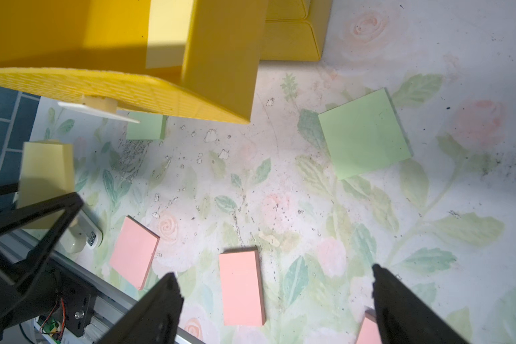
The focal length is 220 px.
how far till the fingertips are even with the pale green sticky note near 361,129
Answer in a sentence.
Along the tool axis, the pale green sticky note near 361,129 sits beyond the tool tip by 7.0 in.
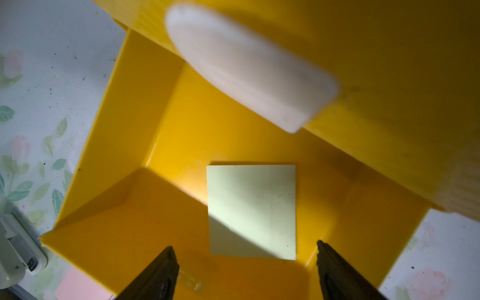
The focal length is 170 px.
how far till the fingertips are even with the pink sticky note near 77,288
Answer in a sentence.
Along the tool axis, the pink sticky note near 77,288 sits beyond the tool tip by 3.2 in.
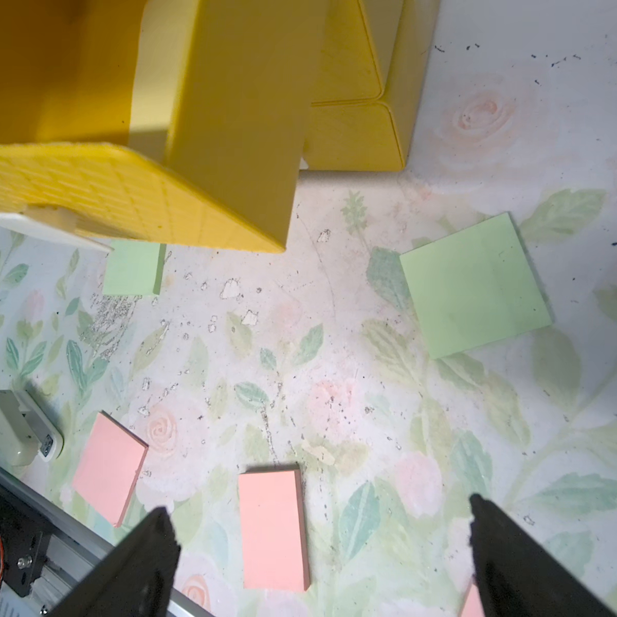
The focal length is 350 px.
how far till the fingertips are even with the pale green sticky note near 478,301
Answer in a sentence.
Along the tool axis, the pale green sticky note near 478,301 sits beyond the tool tip by 6.2 in.
